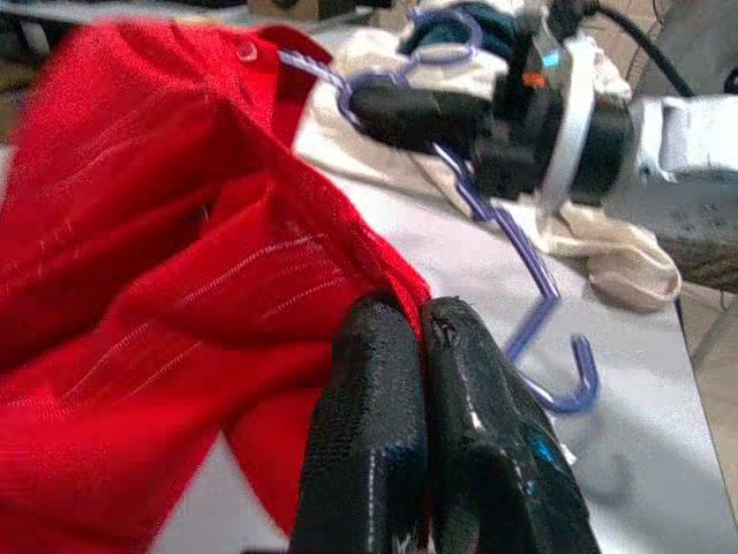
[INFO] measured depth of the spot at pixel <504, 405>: 6.3 cm
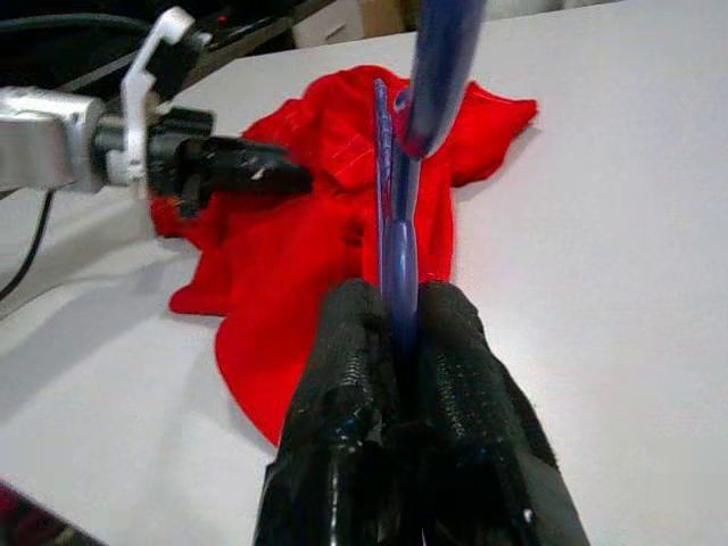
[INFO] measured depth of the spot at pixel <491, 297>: 24.4 cm
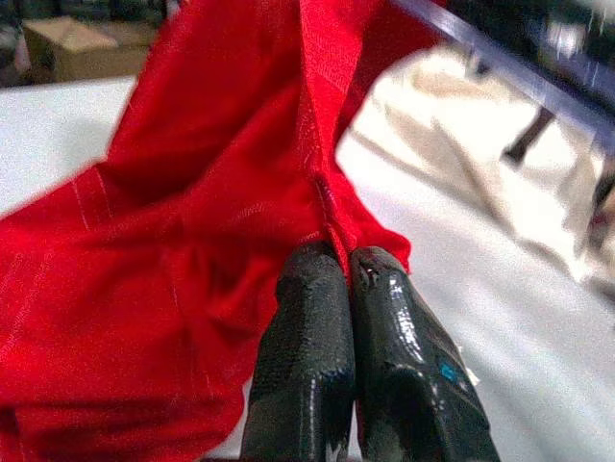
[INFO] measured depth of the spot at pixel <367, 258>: 7.8 cm
